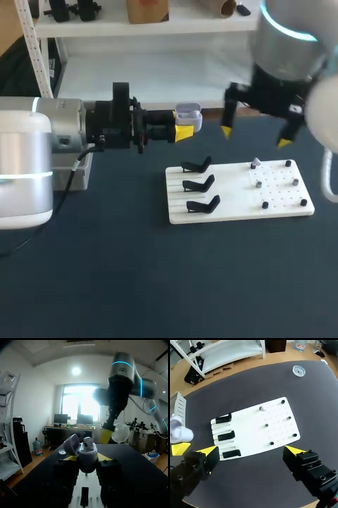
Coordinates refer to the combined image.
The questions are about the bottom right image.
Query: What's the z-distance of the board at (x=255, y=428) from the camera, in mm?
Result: roughly 294 millimetres
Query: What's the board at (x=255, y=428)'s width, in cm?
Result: roughly 16.1 centimetres
